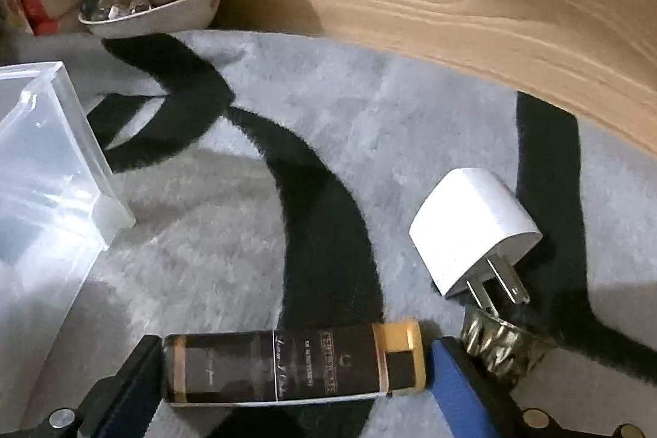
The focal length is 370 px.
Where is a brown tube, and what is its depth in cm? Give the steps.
Location: (345, 362)
Endpoints: (293, 332), (297, 403)
Apparent size = √((297 − 293)² + (403 − 332)²) = 71 px
Physical size ≈ 2.1 cm
Depth = focal length × physical size ÷ apparent size = 370 × 2.1 ÷ 71 = 10.9 cm
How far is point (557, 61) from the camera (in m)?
0.192
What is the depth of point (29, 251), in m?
0.136
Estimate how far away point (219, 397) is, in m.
0.101
